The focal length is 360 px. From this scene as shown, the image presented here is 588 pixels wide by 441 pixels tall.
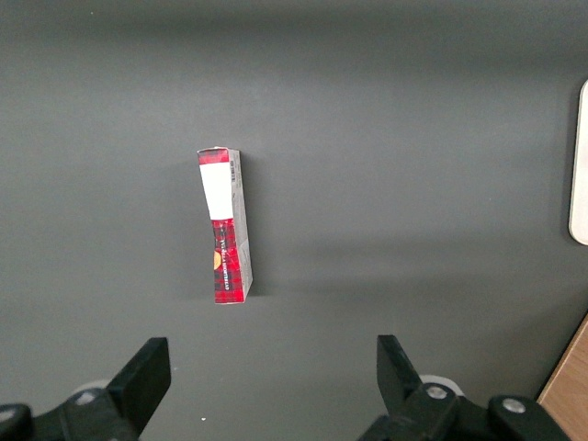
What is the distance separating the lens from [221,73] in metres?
0.493

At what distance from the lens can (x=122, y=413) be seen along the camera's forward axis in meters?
0.104

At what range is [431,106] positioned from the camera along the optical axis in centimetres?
50.1

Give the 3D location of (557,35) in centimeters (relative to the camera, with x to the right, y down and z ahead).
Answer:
(35.6, -25.9, 48.5)

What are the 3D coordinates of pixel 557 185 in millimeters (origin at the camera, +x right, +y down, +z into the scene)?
(385, -59, 523)

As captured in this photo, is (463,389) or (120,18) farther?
(463,389)

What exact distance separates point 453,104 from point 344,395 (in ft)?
1.591

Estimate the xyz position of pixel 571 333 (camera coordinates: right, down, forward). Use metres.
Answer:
(0.442, 0.173, 0.569)

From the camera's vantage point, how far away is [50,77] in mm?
492

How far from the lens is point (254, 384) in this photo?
58.5cm

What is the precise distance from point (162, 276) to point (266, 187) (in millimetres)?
212

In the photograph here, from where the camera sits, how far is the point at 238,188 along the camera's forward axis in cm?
47.9

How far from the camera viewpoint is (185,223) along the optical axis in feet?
1.747

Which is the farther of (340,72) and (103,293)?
(103,293)

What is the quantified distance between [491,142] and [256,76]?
1.144 ft

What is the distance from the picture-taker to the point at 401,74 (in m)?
0.493

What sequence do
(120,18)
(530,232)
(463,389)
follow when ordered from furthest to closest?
(463,389)
(530,232)
(120,18)

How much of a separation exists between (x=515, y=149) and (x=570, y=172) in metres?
0.090

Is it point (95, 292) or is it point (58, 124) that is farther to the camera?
point (95, 292)

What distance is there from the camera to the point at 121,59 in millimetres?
489

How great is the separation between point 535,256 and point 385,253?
23.2 centimetres

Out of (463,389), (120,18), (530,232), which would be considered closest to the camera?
(120,18)

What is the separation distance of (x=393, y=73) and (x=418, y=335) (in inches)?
15.74
